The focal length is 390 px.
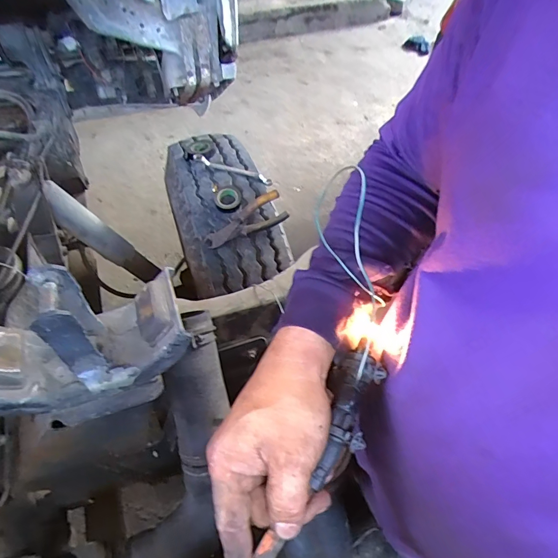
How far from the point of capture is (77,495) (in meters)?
0.632

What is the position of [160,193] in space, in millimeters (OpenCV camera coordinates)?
(-480, -345, 1594)

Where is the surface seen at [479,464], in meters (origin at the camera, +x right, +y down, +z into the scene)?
(0.110, 0.102, 0.218)

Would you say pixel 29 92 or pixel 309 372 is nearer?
pixel 309 372

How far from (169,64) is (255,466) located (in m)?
0.933

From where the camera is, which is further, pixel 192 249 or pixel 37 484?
pixel 192 249

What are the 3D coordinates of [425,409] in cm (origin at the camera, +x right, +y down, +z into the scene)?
(9.4, 8.3, 25.2)

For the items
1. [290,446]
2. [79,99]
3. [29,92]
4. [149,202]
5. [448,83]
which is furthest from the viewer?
[149,202]

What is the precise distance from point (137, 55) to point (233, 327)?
926 millimetres

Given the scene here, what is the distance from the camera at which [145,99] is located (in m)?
1.246

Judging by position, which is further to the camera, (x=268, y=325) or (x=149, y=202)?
(x=149, y=202)

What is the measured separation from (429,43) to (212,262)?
2467 millimetres

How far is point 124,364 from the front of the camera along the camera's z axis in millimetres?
422

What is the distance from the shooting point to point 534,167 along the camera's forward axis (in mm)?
190

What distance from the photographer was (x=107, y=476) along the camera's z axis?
61.6 centimetres

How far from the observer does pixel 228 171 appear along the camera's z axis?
0.762 m

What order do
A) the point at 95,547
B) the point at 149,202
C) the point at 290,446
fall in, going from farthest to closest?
the point at 149,202, the point at 95,547, the point at 290,446

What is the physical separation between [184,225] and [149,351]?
0.379 meters

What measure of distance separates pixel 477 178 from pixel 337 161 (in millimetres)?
1743

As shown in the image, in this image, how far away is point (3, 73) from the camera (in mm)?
944

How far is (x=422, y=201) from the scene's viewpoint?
0.362m

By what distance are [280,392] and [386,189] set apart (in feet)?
0.686

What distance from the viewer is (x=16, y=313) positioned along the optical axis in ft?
2.028
